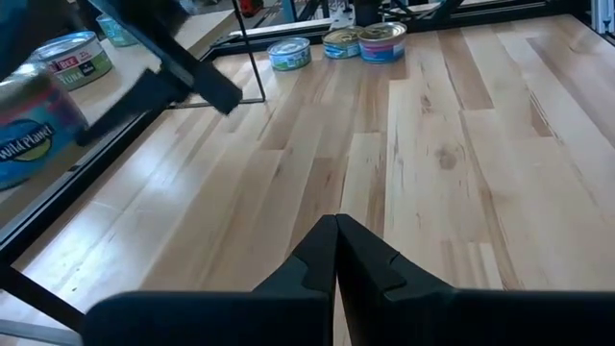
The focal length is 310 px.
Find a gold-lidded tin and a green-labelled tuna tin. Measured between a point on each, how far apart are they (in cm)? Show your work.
Gold-lidded tin: at (340, 41), depth ≈ 58.8 cm
Green-labelled tuna tin: at (289, 52), depth ≈ 59.1 cm
Gap in the image plane ≈ 9.9 cm
Depth gap = 59.1 − 58.8 = 0.3 cm
Distance = √(gap in the image plane² + depth gap²) = √(9.9² + 0.3²) = 9.9 cm
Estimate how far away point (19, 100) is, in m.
0.183
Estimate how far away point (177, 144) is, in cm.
47.8
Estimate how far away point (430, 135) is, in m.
0.378
